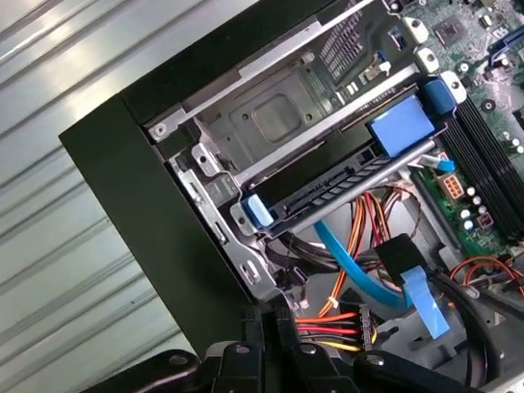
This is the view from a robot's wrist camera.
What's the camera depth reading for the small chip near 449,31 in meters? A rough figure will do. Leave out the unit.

0.32

